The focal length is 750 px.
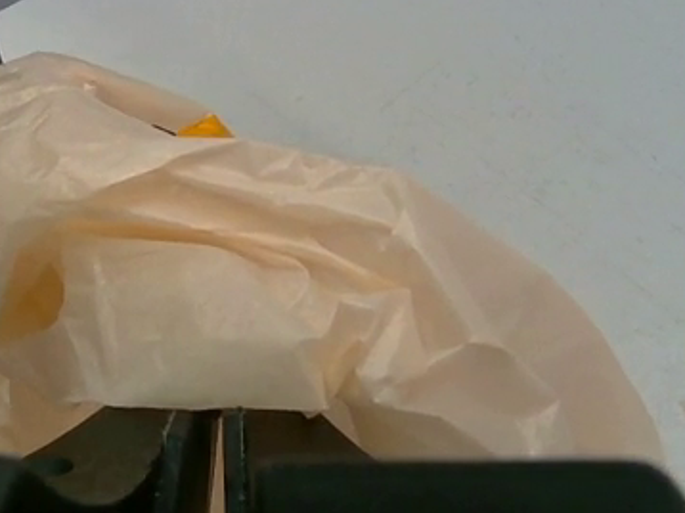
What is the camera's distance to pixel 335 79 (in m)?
0.56

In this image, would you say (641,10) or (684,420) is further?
(641,10)

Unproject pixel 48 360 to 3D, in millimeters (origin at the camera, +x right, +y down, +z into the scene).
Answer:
(-44, 16, 109)

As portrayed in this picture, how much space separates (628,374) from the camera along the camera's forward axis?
0.39m

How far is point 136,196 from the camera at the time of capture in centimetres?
11.2

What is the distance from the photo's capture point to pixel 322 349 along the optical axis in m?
0.10

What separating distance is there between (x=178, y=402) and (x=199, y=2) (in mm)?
606

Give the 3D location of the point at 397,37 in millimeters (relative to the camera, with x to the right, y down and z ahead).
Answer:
(41, -167, 579)

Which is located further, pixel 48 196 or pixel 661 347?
pixel 661 347

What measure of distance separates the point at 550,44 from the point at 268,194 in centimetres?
48.7

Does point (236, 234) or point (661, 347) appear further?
point (661, 347)

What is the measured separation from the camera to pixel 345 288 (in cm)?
11.4

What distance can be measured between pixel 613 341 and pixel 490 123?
0.18 meters

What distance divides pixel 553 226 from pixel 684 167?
0.09 m

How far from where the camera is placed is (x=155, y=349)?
10.0cm

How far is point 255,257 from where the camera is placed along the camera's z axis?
0.11m

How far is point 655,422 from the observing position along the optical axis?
36.9cm

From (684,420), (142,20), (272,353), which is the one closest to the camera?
(272,353)

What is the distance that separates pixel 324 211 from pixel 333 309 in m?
0.01

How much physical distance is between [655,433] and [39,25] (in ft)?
1.93

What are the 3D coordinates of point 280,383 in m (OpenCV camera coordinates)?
(-0.008, 0.017, 0.098)

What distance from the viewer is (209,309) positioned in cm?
10.3

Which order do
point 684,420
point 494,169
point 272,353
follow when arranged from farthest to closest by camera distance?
point 494,169 > point 684,420 > point 272,353
